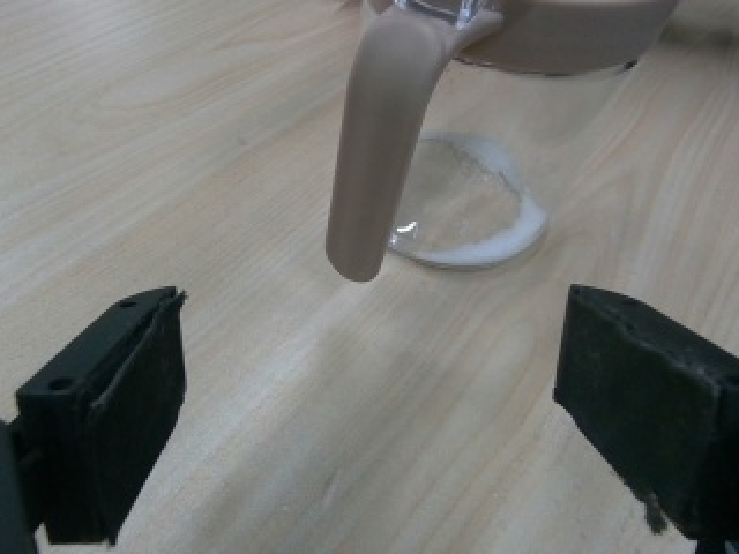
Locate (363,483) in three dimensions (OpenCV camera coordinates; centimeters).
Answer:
(-0.2, 5.3, 12.9)

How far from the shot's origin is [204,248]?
0.556 ft

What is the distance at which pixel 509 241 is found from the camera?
0.18 metres

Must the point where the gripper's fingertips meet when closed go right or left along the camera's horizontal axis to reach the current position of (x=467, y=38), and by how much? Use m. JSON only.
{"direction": "right", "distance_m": 0.018}

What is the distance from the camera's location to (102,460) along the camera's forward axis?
0.06m

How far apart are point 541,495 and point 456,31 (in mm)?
115

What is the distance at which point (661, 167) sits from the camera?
234mm

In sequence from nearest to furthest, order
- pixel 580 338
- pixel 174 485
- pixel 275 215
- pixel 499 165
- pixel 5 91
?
pixel 580 338, pixel 174 485, pixel 499 165, pixel 275 215, pixel 5 91

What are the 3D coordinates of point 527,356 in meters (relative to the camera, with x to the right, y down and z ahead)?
(0.049, 0.025, 0.161)

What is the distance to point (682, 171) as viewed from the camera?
23.4cm

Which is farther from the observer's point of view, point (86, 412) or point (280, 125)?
point (280, 125)

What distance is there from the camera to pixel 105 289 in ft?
0.50

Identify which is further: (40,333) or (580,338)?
(40,333)

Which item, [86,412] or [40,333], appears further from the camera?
[40,333]

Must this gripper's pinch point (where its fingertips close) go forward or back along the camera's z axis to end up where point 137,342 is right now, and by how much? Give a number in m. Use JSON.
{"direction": "back", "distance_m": 0.037}

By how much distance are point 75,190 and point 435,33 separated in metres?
0.15

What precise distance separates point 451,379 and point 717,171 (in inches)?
6.90

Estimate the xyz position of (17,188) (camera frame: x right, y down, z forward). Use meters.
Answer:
(-0.131, -0.033, 0.174)

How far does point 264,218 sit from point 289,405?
74mm

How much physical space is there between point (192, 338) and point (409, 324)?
68mm

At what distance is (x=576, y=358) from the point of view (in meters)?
0.09

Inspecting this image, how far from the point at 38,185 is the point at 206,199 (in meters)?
0.06

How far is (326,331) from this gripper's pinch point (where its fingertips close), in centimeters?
4.7

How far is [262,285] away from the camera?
16.4 cm

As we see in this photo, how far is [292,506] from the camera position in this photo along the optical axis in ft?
0.40

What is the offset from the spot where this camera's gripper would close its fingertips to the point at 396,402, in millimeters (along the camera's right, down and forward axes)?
(6, 30, 32)

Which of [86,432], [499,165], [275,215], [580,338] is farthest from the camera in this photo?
[275,215]
